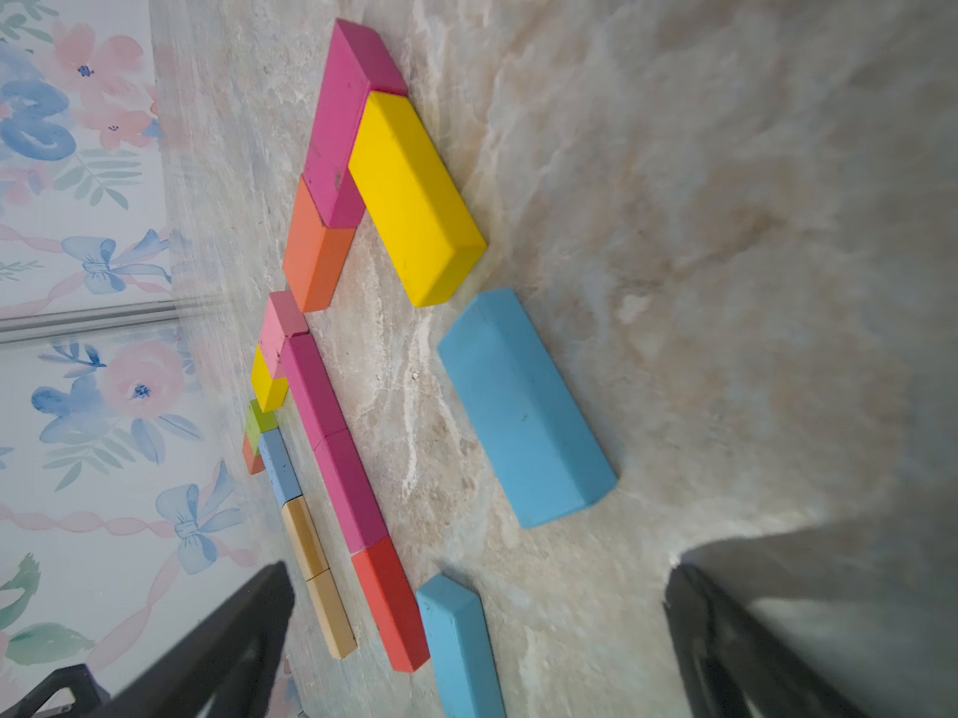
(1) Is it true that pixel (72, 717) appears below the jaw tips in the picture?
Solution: yes
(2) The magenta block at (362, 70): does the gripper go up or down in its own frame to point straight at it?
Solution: up
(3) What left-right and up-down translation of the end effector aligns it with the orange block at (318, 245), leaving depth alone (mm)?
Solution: left by 76 millimeters, up by 50 millimeters
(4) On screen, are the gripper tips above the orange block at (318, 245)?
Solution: no
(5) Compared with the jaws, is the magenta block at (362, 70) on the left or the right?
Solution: left
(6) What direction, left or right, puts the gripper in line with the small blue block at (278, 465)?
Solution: left
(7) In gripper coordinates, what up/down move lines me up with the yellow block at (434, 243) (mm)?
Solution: up by 64 millimeters
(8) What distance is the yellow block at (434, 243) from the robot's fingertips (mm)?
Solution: 87 millimeters
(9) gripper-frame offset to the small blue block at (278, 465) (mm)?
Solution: left by 179 millimeters, down by 139 millimeters, forward by 204 millimeters
